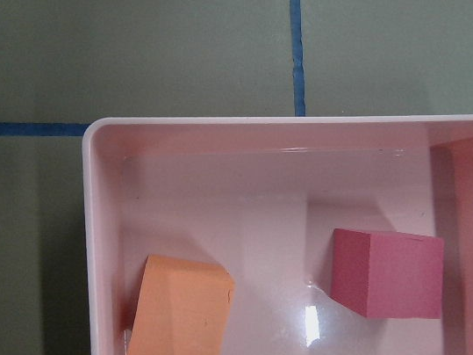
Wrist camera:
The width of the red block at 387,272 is 84 mm.
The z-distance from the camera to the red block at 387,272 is 301 mm.
